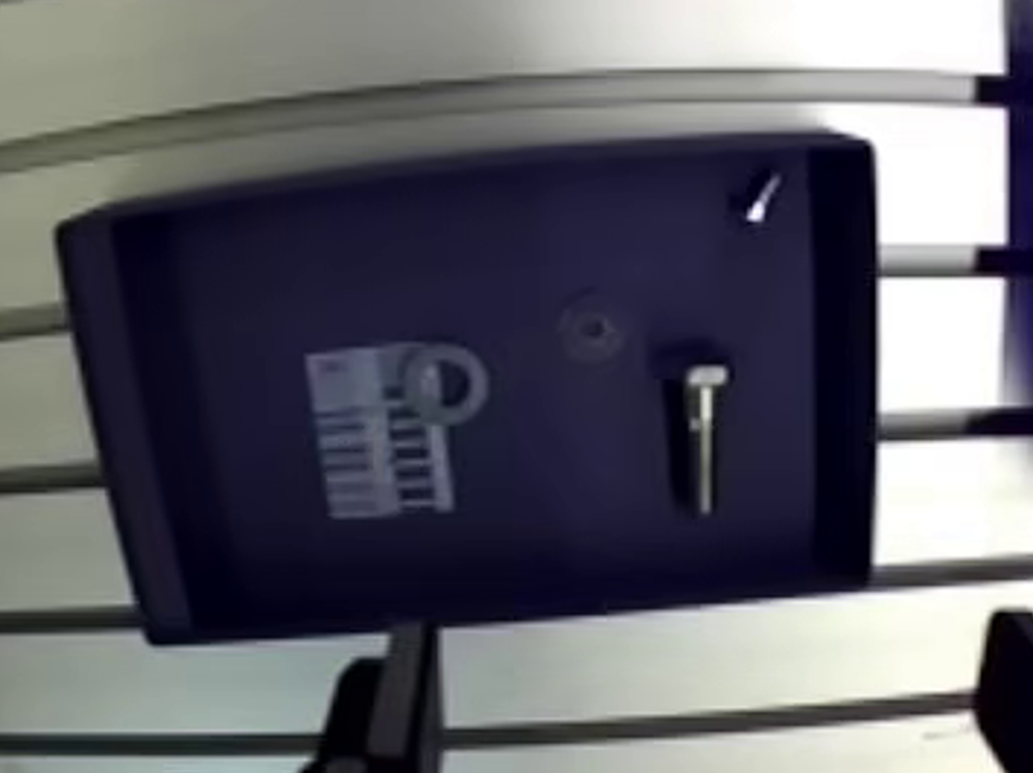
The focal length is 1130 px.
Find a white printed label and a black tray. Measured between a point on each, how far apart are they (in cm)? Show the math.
White printed label: at (386, 453), depth ~ 31.6 cm
Black tray: at (596, 261), depth ~ 29.4 cm
Gap across the image ~ 7.7 cm
Depth gap = 31.6 - 29.4 = 2.2 cm
Distance = sqrt(gap across the image**2 + depth gap**2) = sqrt(7.7**2 + 2.2**2) = 8.0 cm
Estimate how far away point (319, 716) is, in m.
0.360
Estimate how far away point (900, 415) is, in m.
0.324
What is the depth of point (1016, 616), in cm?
15.8
